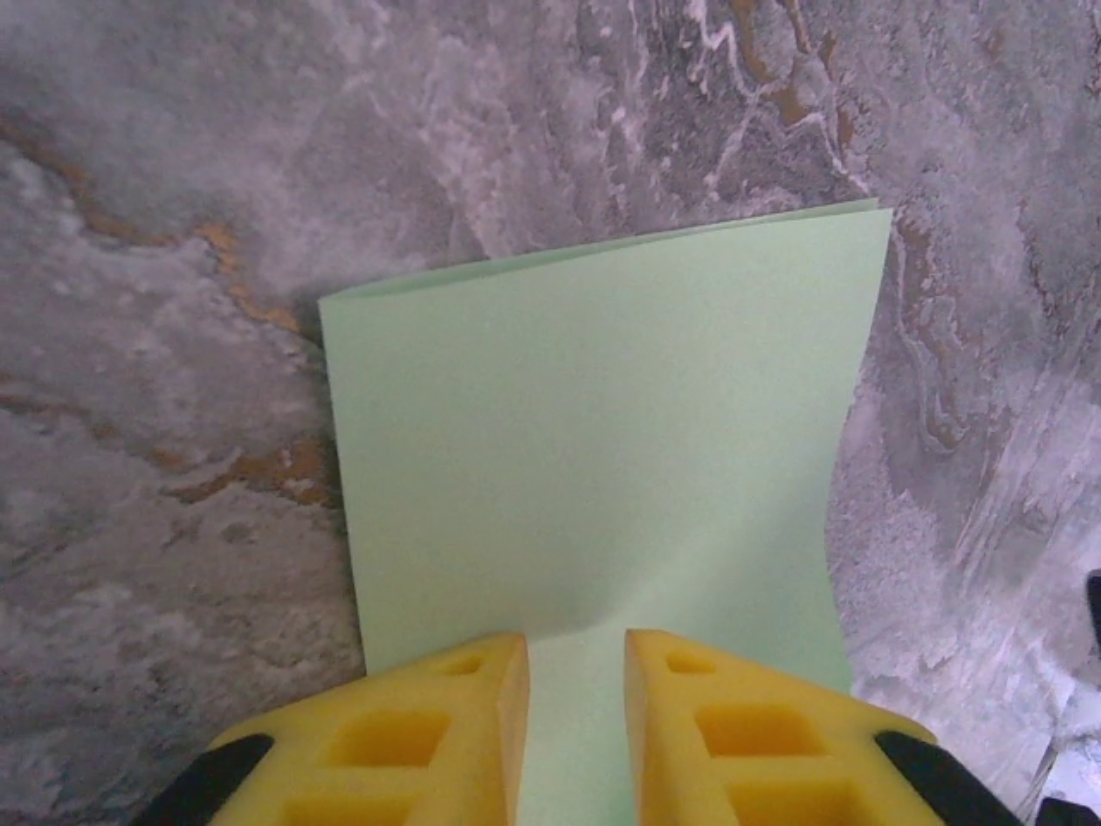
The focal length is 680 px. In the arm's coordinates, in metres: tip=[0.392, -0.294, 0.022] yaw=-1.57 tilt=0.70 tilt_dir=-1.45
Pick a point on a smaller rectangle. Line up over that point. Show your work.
Smaller rectangle: at (602, 465)
Going straight down, the gripper lands at: (555, 656)
Offset right in the image ≈ 0.007 m
Offset up in the image ≈ 0.028 m
Image right, in the arm's axes = (cos(yaw), sin(yaw)) = (cos(-1.57), sin(-1.57)) = (0.001, -1.000)
Image up, in the arm's axes = (-sin(yaw), cos(yaw)) = (1.000, 0.001)
Move = offset right · image right + offset up · image up = 0.007 · (0.001, -1.000) + 0.028 · (1.000, 0.001) = (0.028, -0.007) m
Goal = tip + move = (0.392, -0.294) + (0.028, -0.007) = (0.420, -0.301) m
Distance to move = √(0.028² + (-0.007)²) = 0.029 m
Lined up before moving (within 0.02 m)? 0.029 ≥ 0.02, so no
